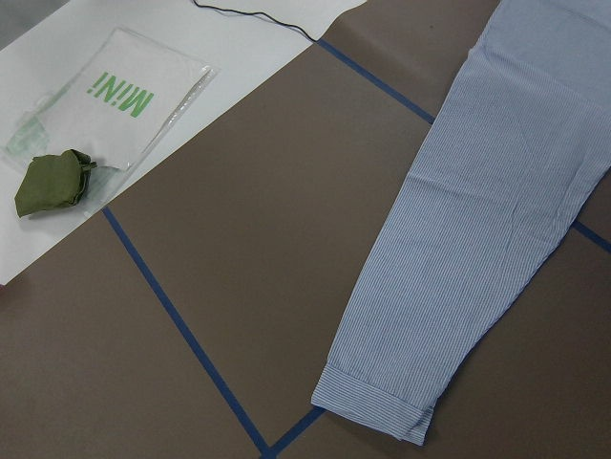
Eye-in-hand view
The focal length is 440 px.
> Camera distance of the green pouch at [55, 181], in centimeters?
75.2 cm, roughly.
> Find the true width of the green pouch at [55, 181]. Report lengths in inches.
4.9 in or so.
